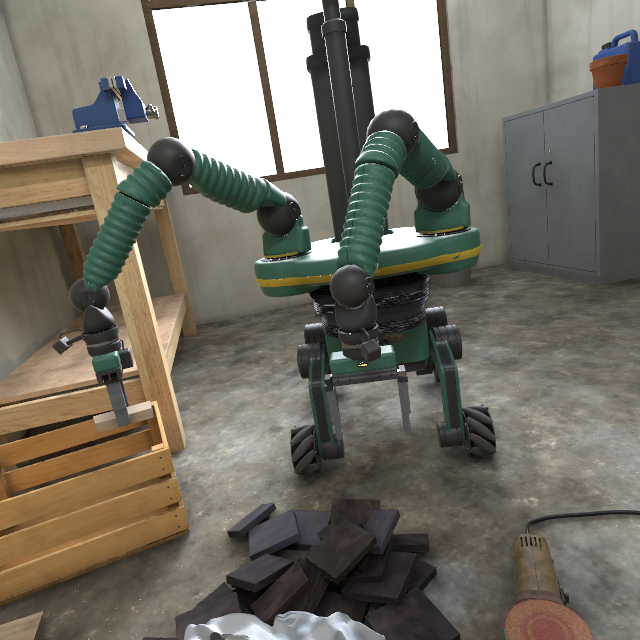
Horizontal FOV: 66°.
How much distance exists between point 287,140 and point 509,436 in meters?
2.222

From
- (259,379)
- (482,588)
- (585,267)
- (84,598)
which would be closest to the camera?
(482,588)

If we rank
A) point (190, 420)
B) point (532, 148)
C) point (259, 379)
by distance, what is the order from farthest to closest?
point (532, 148) > point (259, 379) > point (190, 420)

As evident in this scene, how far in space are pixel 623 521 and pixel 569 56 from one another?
9.550ft

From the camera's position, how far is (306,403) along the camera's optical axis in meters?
1.604

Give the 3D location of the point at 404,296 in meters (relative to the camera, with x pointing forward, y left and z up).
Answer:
(1.132, -0.195, 0.054)

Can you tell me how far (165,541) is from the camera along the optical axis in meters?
1.029

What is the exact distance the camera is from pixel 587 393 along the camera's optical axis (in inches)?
54.07

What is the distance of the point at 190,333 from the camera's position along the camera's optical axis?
8.889 ft

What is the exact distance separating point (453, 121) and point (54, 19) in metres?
2.249

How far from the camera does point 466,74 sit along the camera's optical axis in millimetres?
2960

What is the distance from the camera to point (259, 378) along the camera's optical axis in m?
1.897

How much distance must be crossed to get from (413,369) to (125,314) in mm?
767

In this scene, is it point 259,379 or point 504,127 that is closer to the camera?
point 259,379

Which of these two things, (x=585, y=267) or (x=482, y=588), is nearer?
(x=482, y=588)

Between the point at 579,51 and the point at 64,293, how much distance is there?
312.2 centimetres

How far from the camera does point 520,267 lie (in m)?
3.020

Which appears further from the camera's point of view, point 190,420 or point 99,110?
point 190,420

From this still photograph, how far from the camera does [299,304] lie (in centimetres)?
304.9

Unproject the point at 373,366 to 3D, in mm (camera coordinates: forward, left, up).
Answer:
(824, -90, -78)

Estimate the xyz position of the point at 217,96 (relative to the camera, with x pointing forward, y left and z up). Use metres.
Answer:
(2.734, 0.572, 1.248)

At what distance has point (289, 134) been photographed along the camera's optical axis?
2860 millimetres

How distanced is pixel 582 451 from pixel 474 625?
21.67 inches
